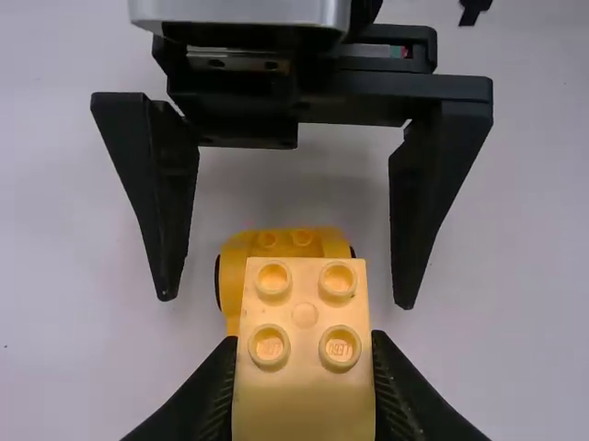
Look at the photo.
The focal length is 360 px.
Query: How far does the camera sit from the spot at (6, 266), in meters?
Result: about 0.184 meters
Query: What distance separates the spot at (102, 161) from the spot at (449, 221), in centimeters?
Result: about 20.9 centimeters
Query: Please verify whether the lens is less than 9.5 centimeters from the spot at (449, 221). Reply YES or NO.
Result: NO
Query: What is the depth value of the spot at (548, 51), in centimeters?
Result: about 27.5 centimeters
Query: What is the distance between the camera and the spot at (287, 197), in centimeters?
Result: about 20.6 centimeters
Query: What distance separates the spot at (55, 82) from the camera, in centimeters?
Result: about 26.0 centimeters
